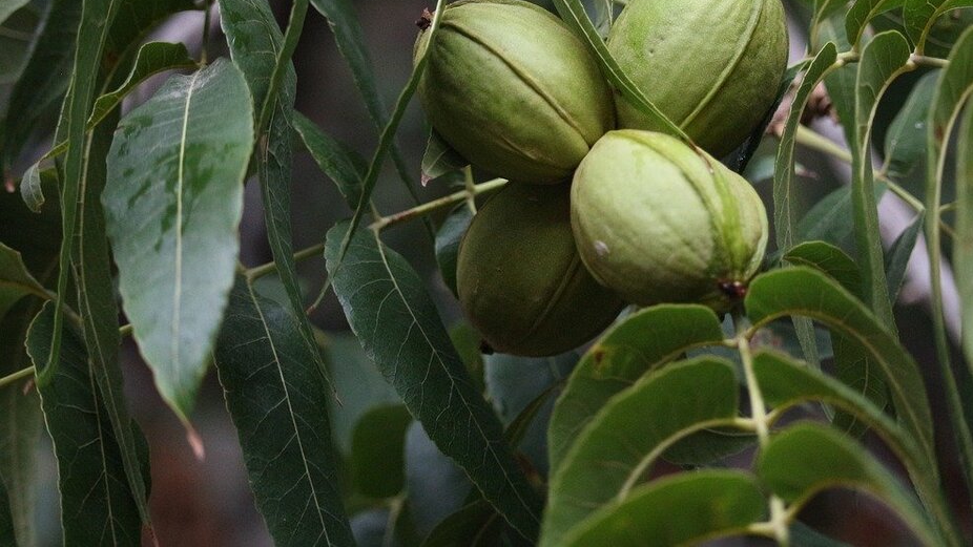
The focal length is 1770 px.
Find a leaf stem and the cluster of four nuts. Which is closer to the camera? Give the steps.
Leaf stem: pixel (389, 223), depth: about 41.3 cm
Cluster of four nuts: pixel (595, 169), depth: about 35.1 cm
Depths: 35.1 < 41.3
Closer: cluster of four nuts
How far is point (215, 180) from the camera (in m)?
0.326
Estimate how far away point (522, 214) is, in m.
0.380
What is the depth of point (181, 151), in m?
0.337
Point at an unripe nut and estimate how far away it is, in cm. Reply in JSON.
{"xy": [705, 51], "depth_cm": 37.4}
